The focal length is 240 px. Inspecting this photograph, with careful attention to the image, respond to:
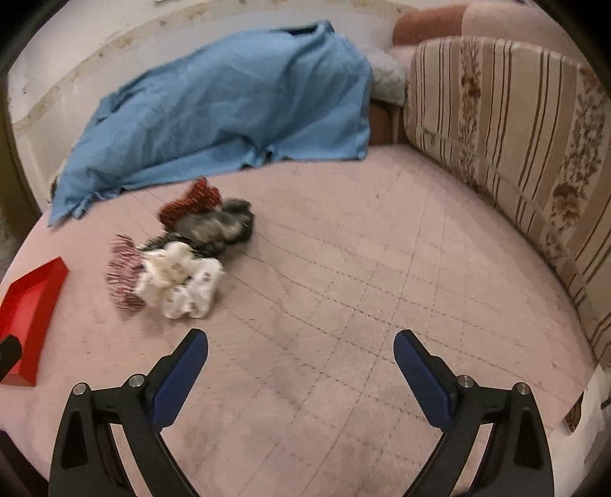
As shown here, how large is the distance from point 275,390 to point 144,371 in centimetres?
12.6

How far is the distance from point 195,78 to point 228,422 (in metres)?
0.634

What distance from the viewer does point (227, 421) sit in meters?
0.139

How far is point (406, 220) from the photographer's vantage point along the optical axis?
304mm

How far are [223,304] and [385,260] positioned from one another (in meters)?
0.180

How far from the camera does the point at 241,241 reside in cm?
28.8

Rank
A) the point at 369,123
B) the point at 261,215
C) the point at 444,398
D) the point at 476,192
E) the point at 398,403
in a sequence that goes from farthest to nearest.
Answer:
the point at 369,123, the point at 476,192, the point at 261,215, the point at 398,403, the point at 444,398

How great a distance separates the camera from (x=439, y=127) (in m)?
0.397

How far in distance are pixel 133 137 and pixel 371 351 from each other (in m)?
0.658

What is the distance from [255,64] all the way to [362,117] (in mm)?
281

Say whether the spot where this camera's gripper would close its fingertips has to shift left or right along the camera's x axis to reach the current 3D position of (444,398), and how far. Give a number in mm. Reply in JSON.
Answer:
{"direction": "right", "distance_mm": 47}

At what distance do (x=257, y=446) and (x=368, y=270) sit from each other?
196 mm

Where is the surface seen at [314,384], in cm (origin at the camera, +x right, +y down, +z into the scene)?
(1.0, 9.2, 16.1)

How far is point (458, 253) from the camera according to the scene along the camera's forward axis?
251mm

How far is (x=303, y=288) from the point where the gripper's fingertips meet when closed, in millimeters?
102

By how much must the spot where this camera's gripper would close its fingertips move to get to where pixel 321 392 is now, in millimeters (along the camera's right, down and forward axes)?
(14, 60, 26)

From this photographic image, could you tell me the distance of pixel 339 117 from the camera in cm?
46.6

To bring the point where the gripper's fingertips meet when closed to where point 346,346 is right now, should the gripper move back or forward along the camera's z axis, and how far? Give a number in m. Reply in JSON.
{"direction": "forward", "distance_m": 0.054}

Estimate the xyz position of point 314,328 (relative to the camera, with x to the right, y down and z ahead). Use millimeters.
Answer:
(11, 56, 198)

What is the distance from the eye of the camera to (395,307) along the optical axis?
0.675 ft

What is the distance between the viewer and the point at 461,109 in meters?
0.313

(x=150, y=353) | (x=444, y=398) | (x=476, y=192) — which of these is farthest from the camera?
(x=476, y=192)

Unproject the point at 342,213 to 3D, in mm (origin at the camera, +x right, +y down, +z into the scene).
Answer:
(57, -70, 319)

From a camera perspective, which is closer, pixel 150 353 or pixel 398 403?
pixel 398 403

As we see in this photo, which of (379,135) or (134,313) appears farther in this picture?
(379,135)

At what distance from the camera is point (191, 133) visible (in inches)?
17.41
